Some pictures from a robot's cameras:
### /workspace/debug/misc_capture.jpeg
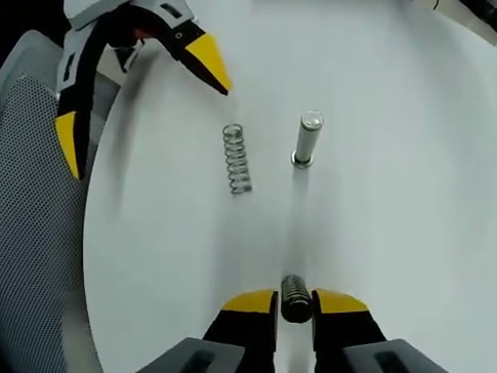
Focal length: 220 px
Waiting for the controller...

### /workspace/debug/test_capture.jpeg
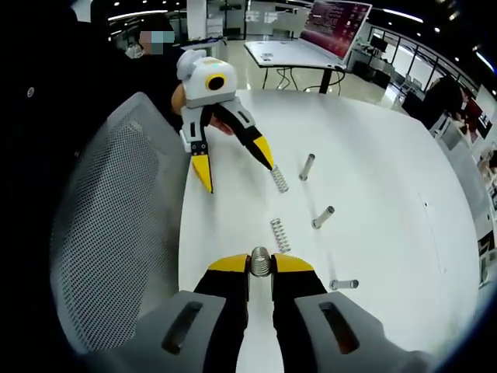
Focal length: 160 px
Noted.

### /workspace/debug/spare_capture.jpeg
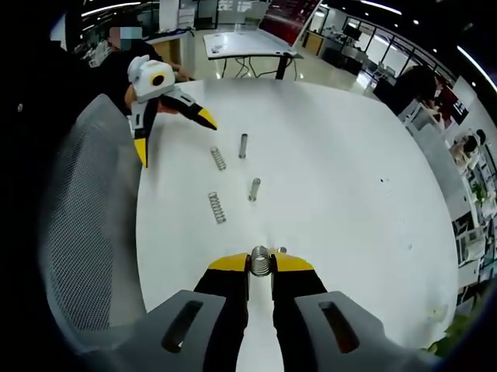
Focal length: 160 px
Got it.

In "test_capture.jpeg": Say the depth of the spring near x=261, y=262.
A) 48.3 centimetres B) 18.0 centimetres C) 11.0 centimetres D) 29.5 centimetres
C)
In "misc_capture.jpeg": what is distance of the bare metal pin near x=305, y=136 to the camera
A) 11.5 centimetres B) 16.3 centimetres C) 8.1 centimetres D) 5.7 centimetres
A)
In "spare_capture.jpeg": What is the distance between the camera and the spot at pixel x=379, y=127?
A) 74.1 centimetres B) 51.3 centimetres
B)
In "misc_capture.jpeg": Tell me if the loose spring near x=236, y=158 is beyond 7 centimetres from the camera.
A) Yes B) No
A)
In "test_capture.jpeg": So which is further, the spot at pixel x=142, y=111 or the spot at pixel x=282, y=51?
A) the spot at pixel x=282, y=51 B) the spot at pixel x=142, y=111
A)
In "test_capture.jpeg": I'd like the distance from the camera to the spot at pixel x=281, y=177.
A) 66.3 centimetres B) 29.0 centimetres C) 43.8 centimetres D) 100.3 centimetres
B)
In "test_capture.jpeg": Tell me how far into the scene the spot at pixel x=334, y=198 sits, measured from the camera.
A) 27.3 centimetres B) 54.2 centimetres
A)
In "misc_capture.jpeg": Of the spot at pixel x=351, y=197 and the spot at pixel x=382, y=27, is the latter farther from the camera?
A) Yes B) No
A)
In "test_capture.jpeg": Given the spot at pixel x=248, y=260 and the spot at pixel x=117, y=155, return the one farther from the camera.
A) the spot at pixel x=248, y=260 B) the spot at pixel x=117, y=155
B)
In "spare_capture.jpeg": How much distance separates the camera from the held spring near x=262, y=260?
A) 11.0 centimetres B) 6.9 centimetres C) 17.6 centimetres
A)
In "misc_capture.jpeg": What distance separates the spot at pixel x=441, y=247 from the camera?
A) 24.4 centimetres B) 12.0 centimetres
B)
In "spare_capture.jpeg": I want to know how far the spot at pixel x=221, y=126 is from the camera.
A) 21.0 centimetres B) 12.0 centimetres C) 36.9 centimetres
C)
